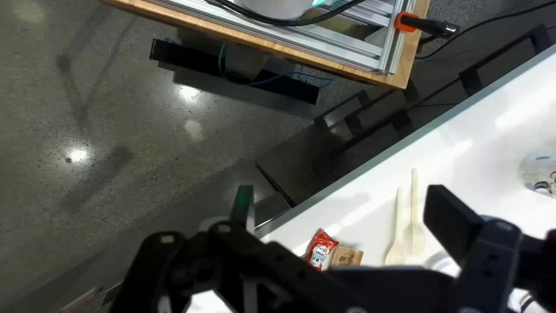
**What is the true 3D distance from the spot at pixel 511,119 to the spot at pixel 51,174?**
1.49 meters

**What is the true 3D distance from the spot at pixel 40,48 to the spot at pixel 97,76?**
0.22 meters

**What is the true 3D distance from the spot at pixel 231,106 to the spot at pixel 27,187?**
0.86 meters

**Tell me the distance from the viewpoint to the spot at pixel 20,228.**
1.27 meters

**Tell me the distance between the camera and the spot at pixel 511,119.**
0.55 meters

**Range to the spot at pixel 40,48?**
1.21 meters

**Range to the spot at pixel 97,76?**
1.25 meters

